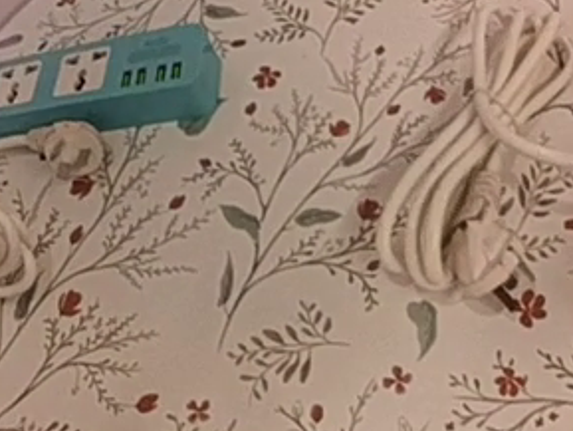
the depth at the spot at pixel (x=84, y=362) in m?
=> 0.331 m
How far from the camera would you say the spot at pixel (x=385, y=58) is in m?
=> 0.381 m
Report the depth value at the spot at pixel (x=369, y=352). Measure in m.
=> 0.304 m
Please report the distance between the lens and the spot at pixel (x=274, y=271). Measure in m.
=> 0.333 m
Is the distance from the camera to the spot at pixel (x=187, y=422) smaller than the distance from the camera to the spot at pixel (x=221, y=223)? Write 1 for yes and 0 for no.
=> 1
The spot at pixel (x=466, y=374): more than 0.6 m from the lens or not? Write 1 for yes and 0 for no.
=> 0
